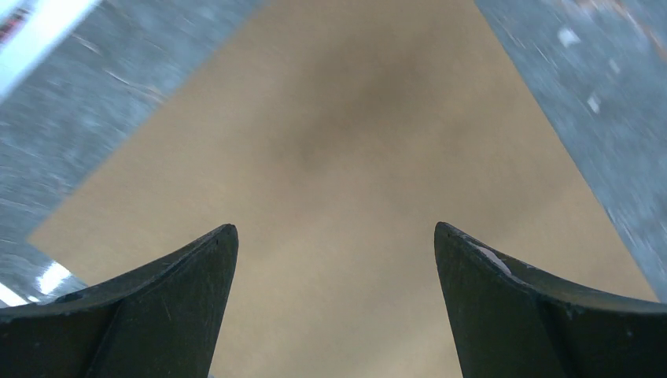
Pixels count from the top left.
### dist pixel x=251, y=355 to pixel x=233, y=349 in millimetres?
15 mm

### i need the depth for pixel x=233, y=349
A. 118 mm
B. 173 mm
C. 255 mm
C

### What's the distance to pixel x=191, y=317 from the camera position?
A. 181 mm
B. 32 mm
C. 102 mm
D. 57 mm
C

